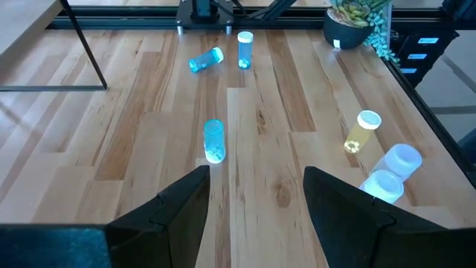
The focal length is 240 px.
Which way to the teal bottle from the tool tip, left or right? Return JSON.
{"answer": "left"}
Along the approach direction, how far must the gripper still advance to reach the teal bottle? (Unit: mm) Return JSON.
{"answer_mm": 170}
